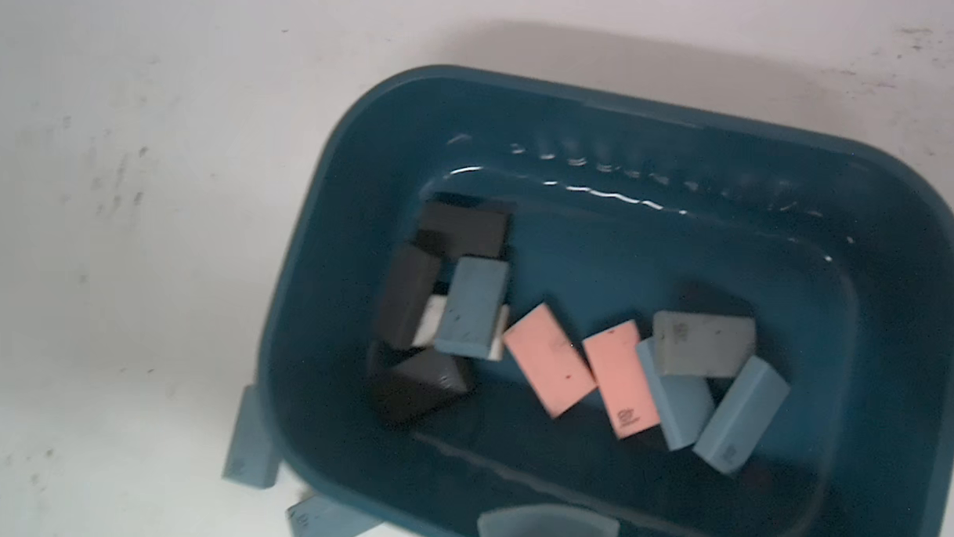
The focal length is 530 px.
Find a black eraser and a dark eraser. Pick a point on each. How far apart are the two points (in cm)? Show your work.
Black eraser: at (428, 380), depth ~ 24.5 cm
Dark eraser: at (413, 269), depth ~ 24.9 cm
Gap in the image plane ~ 4.9 cm
Depth gap = 24.9 - 24.5 = 0.4 cm
Straight-line distance = sqrt(gap in the image plane**2 + depth gap**2) = sqrt(4.9**2 + 0.4**2) = 4.9 cm
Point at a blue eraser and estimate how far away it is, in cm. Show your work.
Location: (757, 393)
Edge pixels: (711, 465), (773, 369)
Apparent size = sqrt((773 - 711)**2 + (465 - 369)**2) = 114 px
Physical size ~ 4.4 cm
Distance = focal length * physical size / apparent size = 530 * 4.4 / 114 = 20.5 cm
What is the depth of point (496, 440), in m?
0.25
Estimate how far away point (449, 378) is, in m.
0.24
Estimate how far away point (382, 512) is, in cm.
19.0
